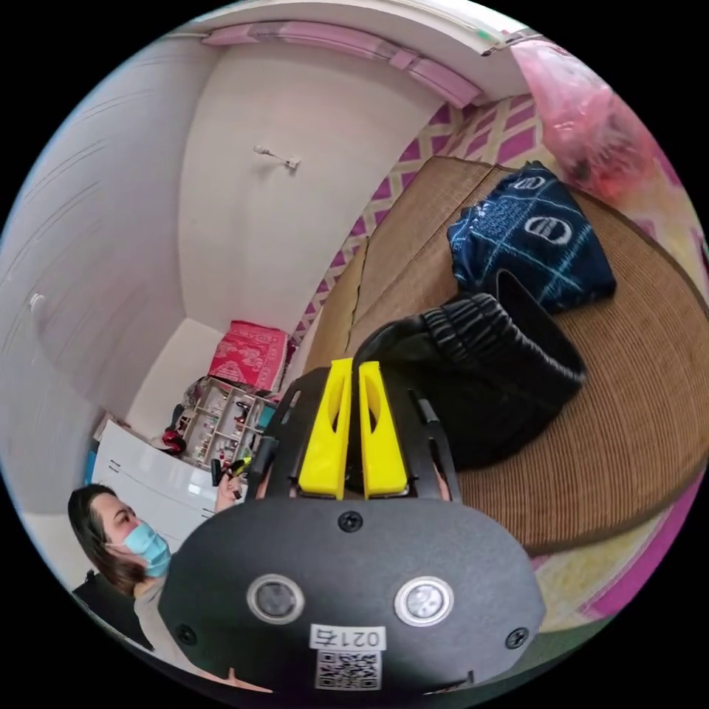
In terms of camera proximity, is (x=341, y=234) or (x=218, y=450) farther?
(x=218, y=450)

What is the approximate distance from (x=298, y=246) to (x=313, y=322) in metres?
1.14

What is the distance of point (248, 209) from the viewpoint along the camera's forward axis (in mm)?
1802

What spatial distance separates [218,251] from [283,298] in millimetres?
1162

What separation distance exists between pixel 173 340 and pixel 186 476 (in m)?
2.65

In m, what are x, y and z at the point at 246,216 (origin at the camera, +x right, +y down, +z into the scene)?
(-1.281, -1.659, 1.876)

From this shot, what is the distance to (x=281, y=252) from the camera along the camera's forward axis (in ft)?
7.45

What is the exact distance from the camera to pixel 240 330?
330.1 cm

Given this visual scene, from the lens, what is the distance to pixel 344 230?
1962mm

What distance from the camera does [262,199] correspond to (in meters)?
1.71

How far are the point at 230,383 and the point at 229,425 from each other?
0.71 meters

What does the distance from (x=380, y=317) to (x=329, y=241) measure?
172.1cm

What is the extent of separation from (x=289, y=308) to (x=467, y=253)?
299.5cm

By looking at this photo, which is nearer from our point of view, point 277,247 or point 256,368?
point 277,247

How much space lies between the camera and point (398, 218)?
1286 mm

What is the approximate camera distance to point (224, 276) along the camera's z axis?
8.570 ft

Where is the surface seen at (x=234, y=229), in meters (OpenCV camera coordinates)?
(-1.502, -1.607, 2.002)

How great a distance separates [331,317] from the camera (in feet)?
6.02

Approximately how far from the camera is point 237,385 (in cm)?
313.2

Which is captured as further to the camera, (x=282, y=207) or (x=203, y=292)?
(x=203, y=292)

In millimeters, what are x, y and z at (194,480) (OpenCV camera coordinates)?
(-2147, 1555, 2004)
